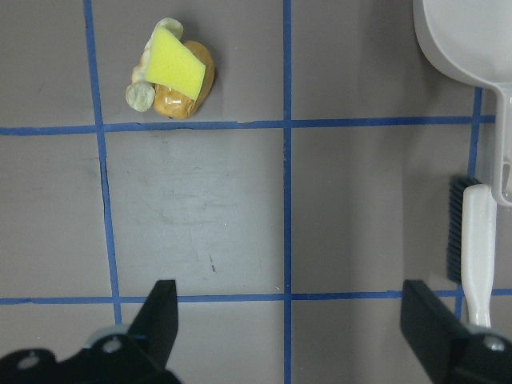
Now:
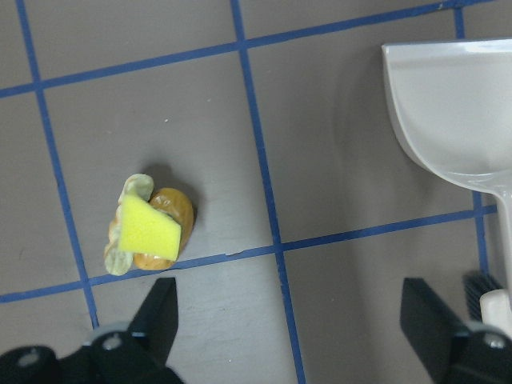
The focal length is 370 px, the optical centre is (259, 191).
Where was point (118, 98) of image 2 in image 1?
out of view
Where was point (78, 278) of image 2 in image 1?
[92, 122]
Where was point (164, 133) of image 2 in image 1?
out of view
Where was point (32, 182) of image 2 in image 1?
[60, 19]
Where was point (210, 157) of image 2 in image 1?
[238, 23]
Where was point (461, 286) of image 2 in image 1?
[447, 186]
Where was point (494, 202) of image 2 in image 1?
[492, 114]
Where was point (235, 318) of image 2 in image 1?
[236, 184]
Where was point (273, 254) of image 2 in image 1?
[281, 129]
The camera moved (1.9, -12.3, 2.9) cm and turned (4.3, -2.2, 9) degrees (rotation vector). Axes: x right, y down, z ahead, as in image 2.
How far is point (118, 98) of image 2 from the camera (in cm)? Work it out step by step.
In image 1: out of view, so can't triangulate
Estimated depth ~ 42.8 cm
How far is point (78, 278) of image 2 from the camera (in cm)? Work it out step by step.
In image 1: (92, 122)
Lens distortion: small
Without the rotation = (92, 122) rotated by (-4.3, 2.2, -9) degrees = (104, 176)
Disparity in y = 176 - 278 = -102 px
Pixels from centre = 176 - 191 = -15 px
Depth = (focal length * move down - pixels from centre * move ahead) / disparity = (370 * (-12.3) - (-15) * 2.9) / (-102) = (-4551 - (-43.5)) / (-102) = -4507.5 / (-102) = 44.2 cm
